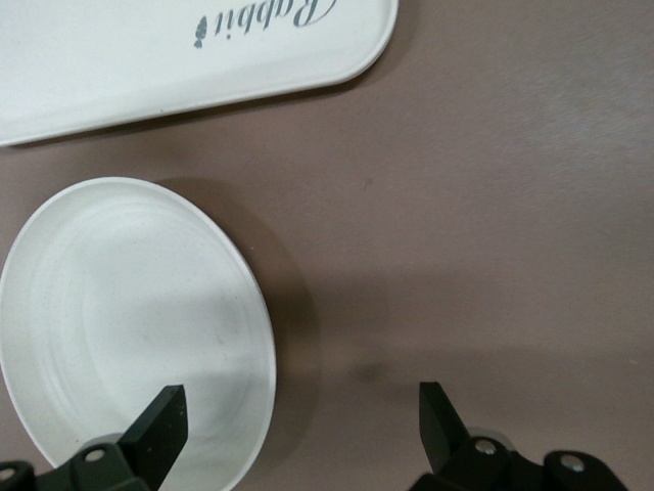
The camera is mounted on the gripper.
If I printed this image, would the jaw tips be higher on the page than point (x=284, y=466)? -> Yes.
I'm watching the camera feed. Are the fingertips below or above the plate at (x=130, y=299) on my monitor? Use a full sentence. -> In the shot, the fingertips are below the plate at (x=130, y=299).
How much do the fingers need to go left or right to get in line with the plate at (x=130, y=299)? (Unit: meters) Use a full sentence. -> The TCP must translate sideways to align with the plate at (x=130, y=299), by 0.111 m left.
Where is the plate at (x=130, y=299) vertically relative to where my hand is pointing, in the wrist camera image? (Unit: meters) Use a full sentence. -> From the hand camera's perspective, the plate at (x=130, y=299) is offset from the gripper centerline by 0.019 m up.
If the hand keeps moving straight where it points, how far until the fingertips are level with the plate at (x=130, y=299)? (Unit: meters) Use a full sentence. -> The approach-axis offset between the TCP and the plate at (x=130, y=299) is 0.082 m.
